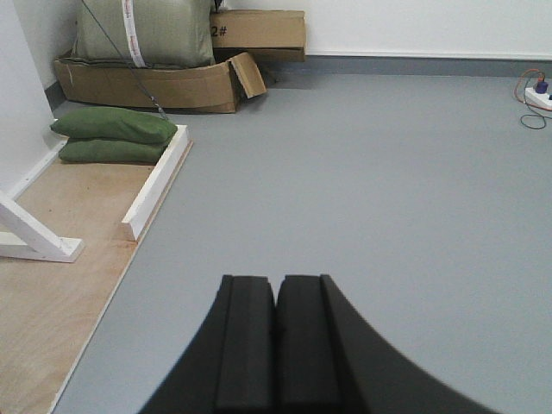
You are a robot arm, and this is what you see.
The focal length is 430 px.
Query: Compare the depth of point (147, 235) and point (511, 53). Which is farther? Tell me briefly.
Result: Point (511, 53), by depth.
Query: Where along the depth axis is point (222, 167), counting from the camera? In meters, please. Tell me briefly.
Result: 1.82 m.
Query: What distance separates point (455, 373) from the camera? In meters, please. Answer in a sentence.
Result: I'd say 1.07 m.
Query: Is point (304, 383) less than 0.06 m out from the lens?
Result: no
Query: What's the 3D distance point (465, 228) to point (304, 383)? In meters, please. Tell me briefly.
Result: Approximately 1.54 m.
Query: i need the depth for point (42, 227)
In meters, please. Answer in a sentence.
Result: That's 1.34 m.
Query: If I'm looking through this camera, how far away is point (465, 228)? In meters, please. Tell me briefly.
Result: Depth: 1.49 m.
